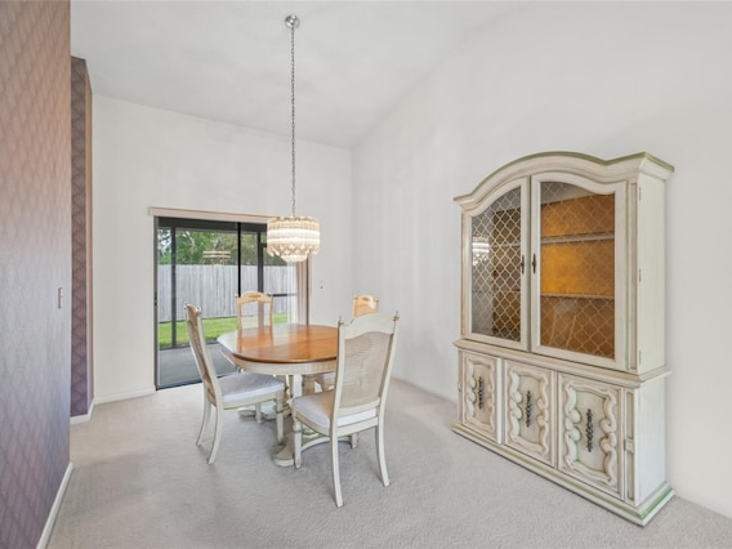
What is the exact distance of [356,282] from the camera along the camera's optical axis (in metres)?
5.10

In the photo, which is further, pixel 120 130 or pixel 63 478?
pixel 120 130

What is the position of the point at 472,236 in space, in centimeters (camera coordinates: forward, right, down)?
(282, 83, -30)

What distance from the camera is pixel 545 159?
224 cm

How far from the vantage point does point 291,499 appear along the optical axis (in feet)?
6.78

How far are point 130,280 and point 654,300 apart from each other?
172 inches

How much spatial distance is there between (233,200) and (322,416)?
302cm

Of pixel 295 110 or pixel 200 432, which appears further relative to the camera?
pixel 295 110

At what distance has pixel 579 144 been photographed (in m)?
2.53

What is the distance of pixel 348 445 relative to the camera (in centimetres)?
272

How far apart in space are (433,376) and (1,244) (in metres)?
3.41

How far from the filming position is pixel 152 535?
180 cm

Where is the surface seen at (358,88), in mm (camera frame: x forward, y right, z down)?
(3914, -75, -2009)

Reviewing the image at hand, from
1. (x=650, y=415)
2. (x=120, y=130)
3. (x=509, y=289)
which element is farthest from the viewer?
(x=120, y=130)

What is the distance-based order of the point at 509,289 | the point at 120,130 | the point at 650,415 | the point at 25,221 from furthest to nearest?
the point at 120,130 > the point at 509,289 > the point at 650,415 > the point at 25,221

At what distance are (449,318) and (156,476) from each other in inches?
104

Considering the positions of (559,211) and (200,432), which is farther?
(200,432)

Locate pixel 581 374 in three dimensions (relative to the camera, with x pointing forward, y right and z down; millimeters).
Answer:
(2073, 1239, 572)

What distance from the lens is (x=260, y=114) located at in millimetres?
4134

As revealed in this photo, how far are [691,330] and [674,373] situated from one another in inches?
10.6

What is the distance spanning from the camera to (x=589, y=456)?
208 cm

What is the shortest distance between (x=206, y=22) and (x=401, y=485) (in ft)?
11.9

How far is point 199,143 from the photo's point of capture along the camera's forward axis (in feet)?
13.4
